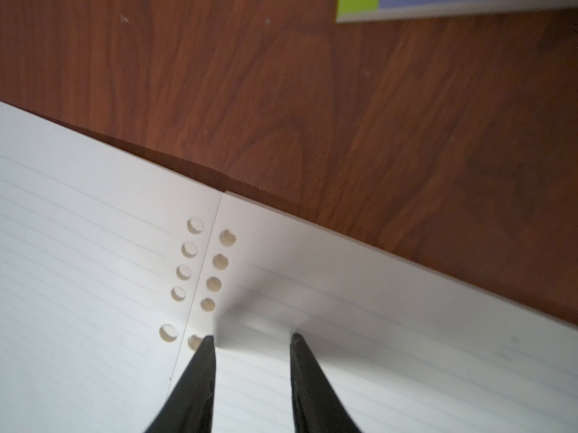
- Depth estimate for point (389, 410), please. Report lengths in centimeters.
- Around 10.1 centimeters.
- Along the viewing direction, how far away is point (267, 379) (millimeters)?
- It's about 102 millimeters away.
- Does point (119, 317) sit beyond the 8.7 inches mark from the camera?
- No.
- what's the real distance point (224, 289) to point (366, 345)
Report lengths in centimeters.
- About 5.7 centimeters.
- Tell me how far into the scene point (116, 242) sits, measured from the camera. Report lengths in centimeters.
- Its depth is about 9.1 centimeters.
